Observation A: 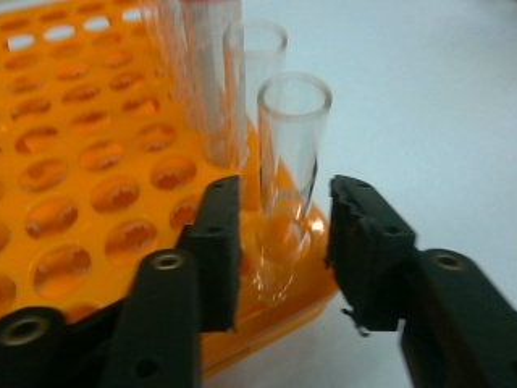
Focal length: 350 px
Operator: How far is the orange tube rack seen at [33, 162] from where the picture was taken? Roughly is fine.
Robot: 14 cm
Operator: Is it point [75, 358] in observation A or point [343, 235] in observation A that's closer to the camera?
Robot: point [75, 358] in observation A
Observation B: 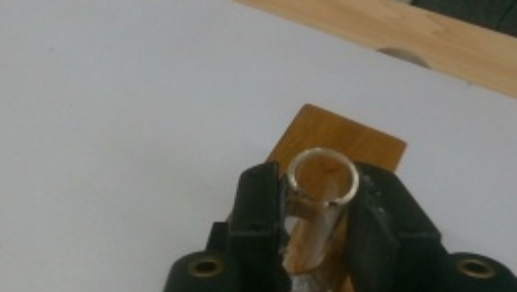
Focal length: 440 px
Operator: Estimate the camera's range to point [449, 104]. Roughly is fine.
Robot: 26 cm
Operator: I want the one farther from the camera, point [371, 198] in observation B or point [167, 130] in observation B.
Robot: point [167, 130] in observation B
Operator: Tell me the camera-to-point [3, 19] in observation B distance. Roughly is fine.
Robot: 31 cm
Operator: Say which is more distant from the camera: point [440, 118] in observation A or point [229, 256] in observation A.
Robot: point [440, 118] in observation A
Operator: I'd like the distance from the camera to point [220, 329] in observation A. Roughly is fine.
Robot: 8 cm
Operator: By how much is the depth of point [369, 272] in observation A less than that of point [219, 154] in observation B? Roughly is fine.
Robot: 16 cm
